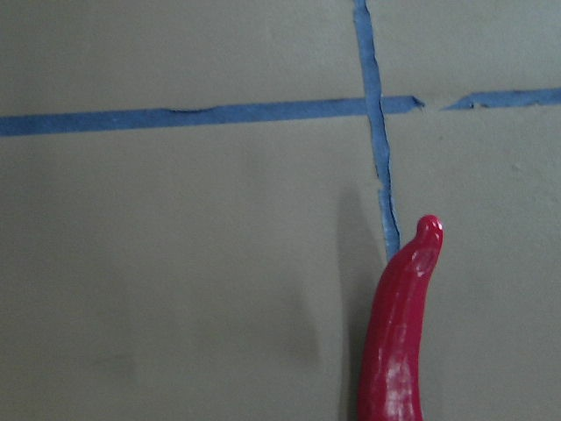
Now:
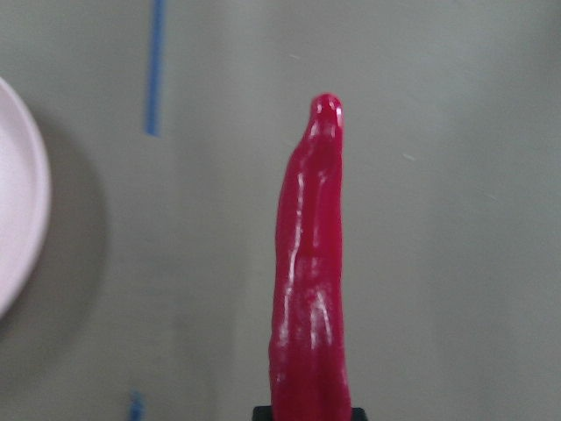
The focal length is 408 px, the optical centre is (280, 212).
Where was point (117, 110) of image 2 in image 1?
out of view
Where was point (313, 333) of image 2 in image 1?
moved
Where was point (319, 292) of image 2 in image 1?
moved
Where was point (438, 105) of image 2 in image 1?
out of view
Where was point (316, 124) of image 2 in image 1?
moved
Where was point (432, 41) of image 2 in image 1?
out of view
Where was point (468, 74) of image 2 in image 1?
out of view
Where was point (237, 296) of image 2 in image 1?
out of view
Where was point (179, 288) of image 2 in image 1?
out of view
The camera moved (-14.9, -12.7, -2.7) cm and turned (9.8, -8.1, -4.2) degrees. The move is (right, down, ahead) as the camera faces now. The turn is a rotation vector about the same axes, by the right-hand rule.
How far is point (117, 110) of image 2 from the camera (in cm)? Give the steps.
In image 1: out of view, so can't triangulate
Depth by eye ≈ 29.0 cm
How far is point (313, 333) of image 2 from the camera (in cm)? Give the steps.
In image 1: it moved, so can't triangulate
Depth by eye ≈ 11.5 cm
